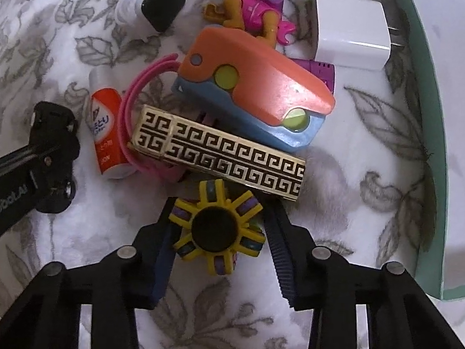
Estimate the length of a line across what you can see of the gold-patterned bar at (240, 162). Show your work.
Real size ~ 7.8 cm
Edges: (135, 126), (301, 184)
Apparent size = sqrt((301 - 135)**2 + (184 - 126)**2) = 176 px
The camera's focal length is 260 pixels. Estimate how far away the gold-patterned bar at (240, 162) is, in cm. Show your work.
Depth = focal length * real size / apparent size = 260 * 7.8 / 176 = 11.5 cm
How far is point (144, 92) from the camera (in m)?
0.157
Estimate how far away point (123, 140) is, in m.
0.118
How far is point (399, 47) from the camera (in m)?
0.129
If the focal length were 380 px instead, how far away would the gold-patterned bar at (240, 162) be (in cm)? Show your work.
Depth = focal length * real size / apparent size = 380 * 7.8 / 176 = 16.8 cm
